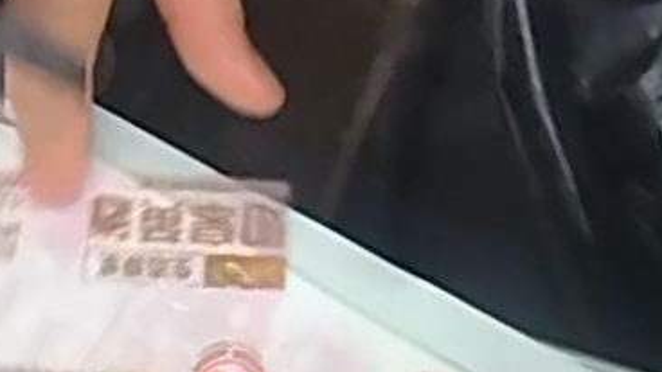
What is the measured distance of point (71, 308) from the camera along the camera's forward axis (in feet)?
0.811

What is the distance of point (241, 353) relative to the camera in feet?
0.803

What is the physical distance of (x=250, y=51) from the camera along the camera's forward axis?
0.245 m

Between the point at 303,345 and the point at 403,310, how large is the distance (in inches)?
0.92

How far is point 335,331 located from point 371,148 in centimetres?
15.6

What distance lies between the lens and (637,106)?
0.309 meters

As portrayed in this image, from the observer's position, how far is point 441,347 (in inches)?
9.68

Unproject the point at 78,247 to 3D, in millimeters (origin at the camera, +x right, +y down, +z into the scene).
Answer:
(-57, 14, 250)

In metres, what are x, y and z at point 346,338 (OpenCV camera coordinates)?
(0.003, 0.033, 0.246)

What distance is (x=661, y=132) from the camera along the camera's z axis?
305 mm

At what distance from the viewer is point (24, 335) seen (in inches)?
9.68

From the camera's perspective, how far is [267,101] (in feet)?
0.808

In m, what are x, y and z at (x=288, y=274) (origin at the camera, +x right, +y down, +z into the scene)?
(-0.009, 0.019, 0.248)

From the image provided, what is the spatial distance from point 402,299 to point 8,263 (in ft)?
0.289

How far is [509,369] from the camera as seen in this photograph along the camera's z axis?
0.245 meters
